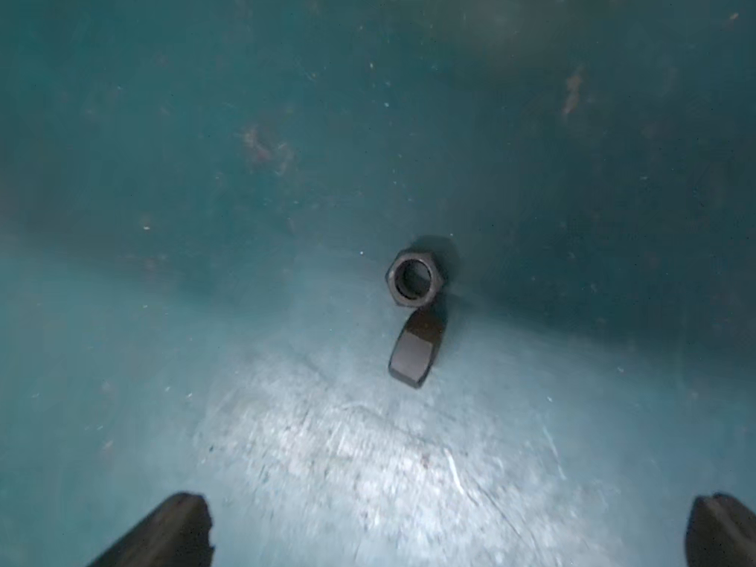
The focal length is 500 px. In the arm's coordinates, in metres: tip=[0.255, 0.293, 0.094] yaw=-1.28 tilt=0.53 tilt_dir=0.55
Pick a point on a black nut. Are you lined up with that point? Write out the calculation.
Black nut: pixel (417, 277)
Spot straight below the gripper: (472, 412)
Offset right in the image ≈ -0.019 m
Offset up in the image ≈ 0.043 m
Image right, in the arm's axes = (cos(yaw), sin(yaw)) = (cos(-1.28), sin(-1.28)) = (0.287, -0.958)
Image up, in the arm's axes = (-sin(yaw), cos(yaw)) = (0.958, 0.287)
Move = offset right * image right + offset up * image up = -0.019 * (0.287, -0.958) + 0.043 * (0.958, 0.287) = (0.036, 0.031) m
Target = tip + move = (0.255, 0.293) + (0.036, 0.031) = (0.291, 0.324) m
Distance to move = sqrt(0.036^2 + 0.031^2) = 0.048 m
Lined up (within 0.02 m)? 0.048 >= 0.02, so no
